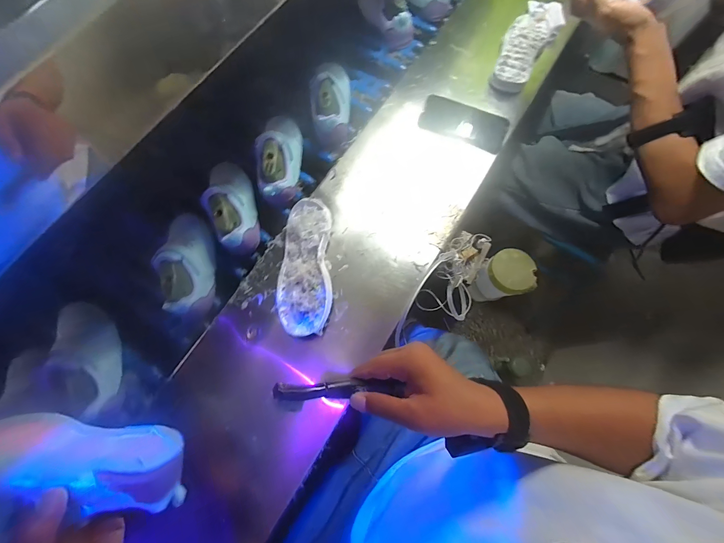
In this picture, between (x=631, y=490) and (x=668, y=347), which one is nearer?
(x=631, y=490)

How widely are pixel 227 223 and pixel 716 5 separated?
0.834 meters

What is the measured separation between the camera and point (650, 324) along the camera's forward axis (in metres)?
0.699

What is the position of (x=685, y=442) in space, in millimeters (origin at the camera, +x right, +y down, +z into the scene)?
(283, 150, 277)

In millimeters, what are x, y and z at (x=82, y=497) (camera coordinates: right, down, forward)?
(-234, 189, 265)

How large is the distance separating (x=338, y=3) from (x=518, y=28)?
40.6 cm

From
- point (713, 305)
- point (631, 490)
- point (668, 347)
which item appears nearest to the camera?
point (631, 490)

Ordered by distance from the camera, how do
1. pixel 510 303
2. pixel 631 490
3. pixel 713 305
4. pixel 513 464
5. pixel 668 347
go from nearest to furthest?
1. pixel 631 490
2. pixel 513 464
3. pixel 713 305
4. pixel 668 347
5. pixel 510 303

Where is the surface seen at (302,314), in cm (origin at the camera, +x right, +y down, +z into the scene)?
(-8.7, 6.2, 46.1)

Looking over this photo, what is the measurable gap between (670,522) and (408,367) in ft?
0.669

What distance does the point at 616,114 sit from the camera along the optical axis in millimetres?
682

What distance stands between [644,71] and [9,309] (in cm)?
103.3

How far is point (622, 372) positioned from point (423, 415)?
91.1 centimetres

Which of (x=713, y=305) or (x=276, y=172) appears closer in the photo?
(x=276, y=172)

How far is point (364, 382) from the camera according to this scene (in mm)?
325

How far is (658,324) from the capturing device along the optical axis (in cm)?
68.4

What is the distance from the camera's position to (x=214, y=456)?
1.678 ft

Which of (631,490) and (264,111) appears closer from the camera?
(631,490)

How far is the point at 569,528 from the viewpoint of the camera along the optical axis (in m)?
0.249

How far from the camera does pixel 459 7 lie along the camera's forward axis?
0.700 meters

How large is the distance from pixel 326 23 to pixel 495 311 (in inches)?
39.53

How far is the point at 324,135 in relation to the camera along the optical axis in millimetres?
605

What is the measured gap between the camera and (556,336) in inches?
38.96
